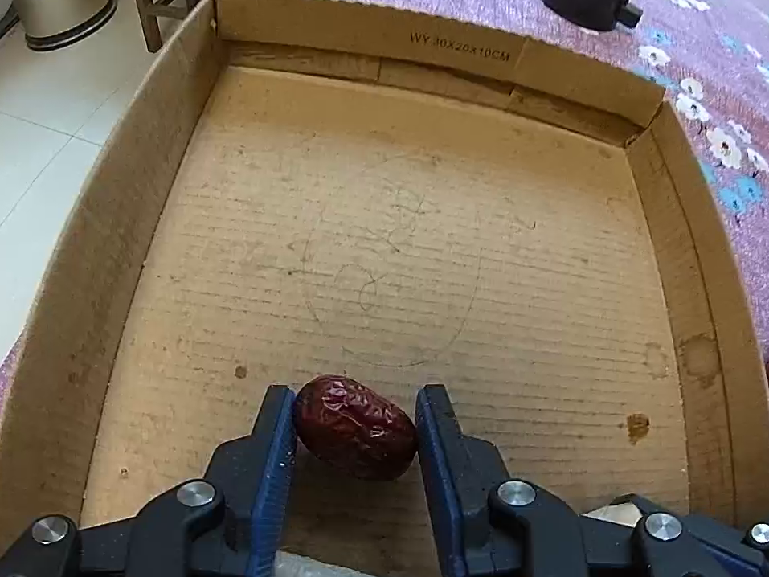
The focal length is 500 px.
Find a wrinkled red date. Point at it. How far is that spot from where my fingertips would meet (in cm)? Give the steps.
Where the fingertips would meet: at (353, 401), depth ≈ 13.1 cm
Wrinkled red date: at (356, 427), depth ≈ 10.7 cm
Forward = object depth − fingertip depth = 10.7 − 13.1 = -2.4 cm
Right of the fingertips ≈ 0.1 cm
Down from the fingertips ≈ 0.0 cm
Distance = √(forward² + right² + down²) = √((-2.4)² + 0.1² + 0.0²) = 2.4 cm
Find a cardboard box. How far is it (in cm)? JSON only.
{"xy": [436, 43], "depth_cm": 18.4}
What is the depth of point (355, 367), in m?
0.14
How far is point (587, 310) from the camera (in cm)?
16.1
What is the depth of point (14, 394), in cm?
8.9
